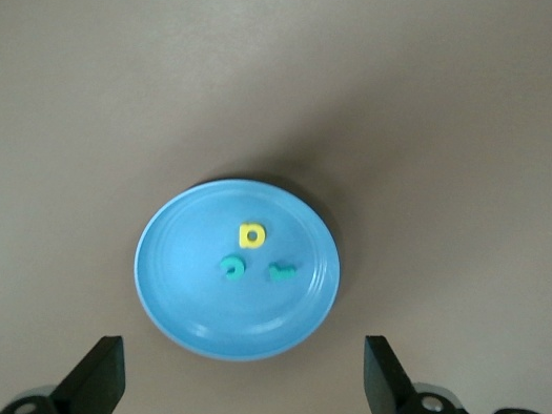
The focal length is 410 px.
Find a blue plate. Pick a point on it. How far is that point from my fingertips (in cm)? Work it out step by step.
Where the fingertips would meet: pixel (245, 344), depth ~ 16.4 cm
Blue plate: pixel (239, 267), depth ~ 40.4 cm
Ahead = object depth - fingertip depth = 40.4 - 16.4 = 24.0 cm
Right of the fingertips ~ -2.2 cm
Down from the fingertips ~ 1.4 cm
Total distance = sqrt(ahead**2 + right**2 + down**2) = sqrt(24.0**2 + (-2.2)**2 + 1.4**2) = 24.1 cm
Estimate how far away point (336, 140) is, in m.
0.38
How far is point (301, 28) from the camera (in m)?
0.35
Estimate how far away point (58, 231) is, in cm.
39.9
